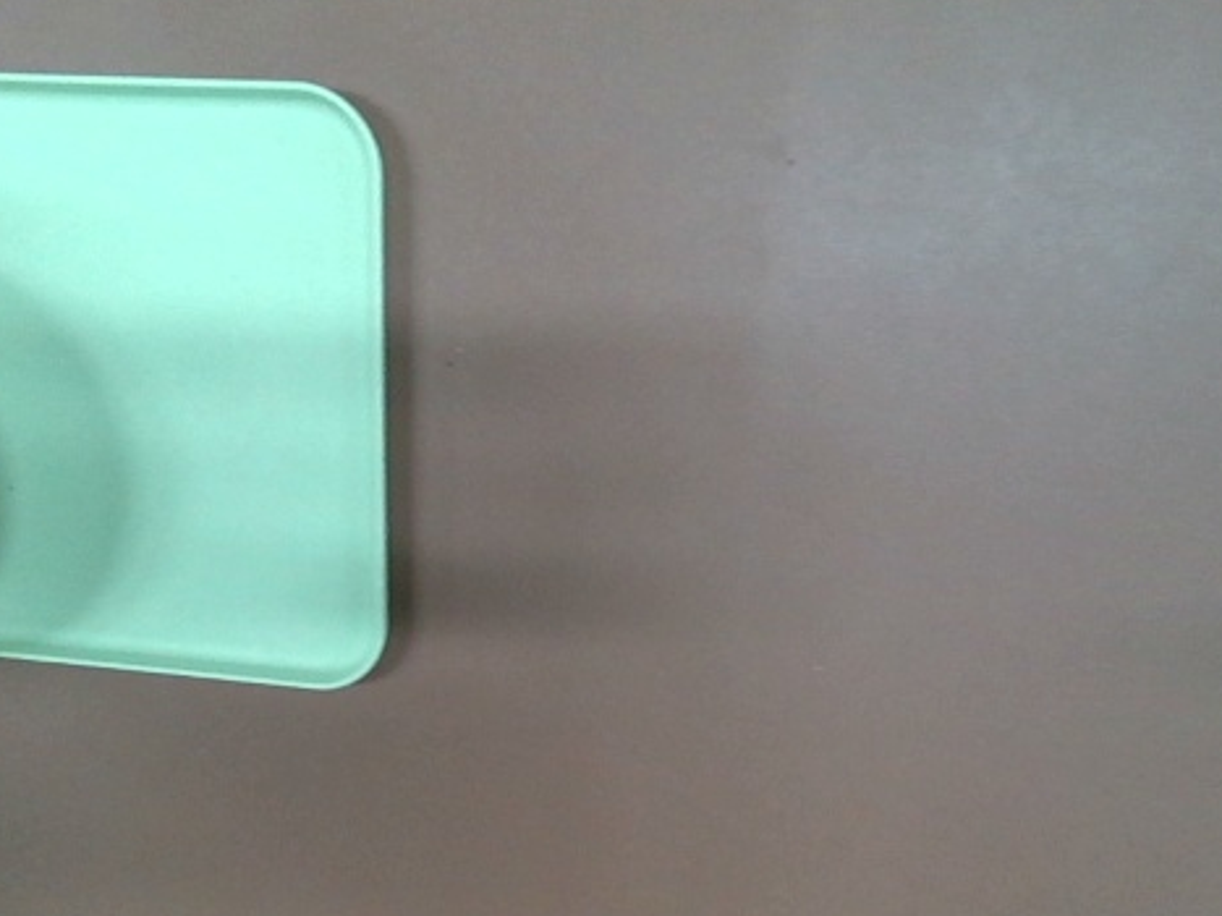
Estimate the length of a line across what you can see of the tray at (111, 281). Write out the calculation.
True size ≈ 26.8 cm
Opposite edges: (70, 79), (70, 660)
Size in the image = 660 − 79 = 581 px
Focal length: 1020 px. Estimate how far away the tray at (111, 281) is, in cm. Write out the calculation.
Distance = focal length × true size ÷ size in the image = 1020 × 26.8 ÷ 581 = 47.0 cm
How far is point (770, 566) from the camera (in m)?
0.45
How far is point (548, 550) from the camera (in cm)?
46.3
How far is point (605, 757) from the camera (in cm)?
49.0
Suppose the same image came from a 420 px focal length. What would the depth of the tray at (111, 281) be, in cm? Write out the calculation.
Distance = focal length × true size ÷ size in the image = 420 × 26.8 ÷ 581 = 19.4 cm
